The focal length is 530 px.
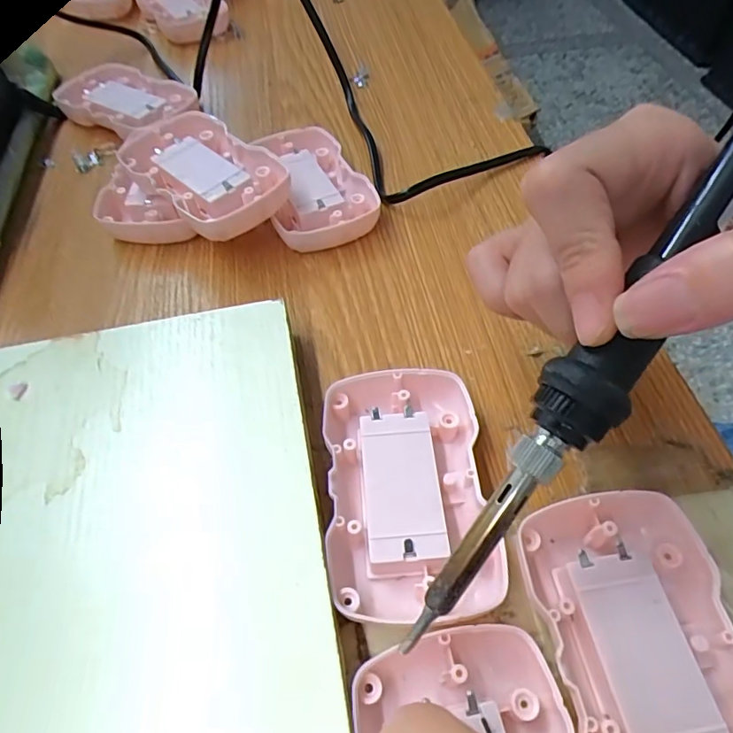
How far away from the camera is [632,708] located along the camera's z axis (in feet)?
0.454

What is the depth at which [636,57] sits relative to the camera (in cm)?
209.3

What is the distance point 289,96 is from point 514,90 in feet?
4.022

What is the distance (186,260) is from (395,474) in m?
0.163

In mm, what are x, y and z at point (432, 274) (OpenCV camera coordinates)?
(32, -45, 257)

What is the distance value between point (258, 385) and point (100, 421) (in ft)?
0.187

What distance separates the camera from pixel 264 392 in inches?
7.69

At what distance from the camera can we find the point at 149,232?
26.7 cm

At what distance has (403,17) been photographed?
0.440m

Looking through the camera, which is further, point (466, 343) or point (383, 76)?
point (383, 76)

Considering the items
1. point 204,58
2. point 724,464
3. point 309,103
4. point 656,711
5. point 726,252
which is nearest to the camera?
point 726,252

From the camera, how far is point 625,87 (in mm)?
1989

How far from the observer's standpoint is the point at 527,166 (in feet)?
1.021

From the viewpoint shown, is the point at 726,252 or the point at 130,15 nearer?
the point at 726,252

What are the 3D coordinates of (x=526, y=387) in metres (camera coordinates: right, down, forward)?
(0.066, 0.009, 0.219)

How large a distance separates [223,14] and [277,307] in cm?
32.3

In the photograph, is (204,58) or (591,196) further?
(204,58)

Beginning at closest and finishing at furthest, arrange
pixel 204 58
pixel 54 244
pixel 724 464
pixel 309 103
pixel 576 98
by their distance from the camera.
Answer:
pixel 724 464, pixel 54 244, pixel 309 103, pixel 204 58, pixel 576 98

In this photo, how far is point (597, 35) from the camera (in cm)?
224.5

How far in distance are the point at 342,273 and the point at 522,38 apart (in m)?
2.451

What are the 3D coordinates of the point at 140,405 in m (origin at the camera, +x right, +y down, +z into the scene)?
(-0.084, 0.015, 0.195)

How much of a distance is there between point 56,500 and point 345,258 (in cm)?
16.4

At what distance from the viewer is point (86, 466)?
18.1 centimetres
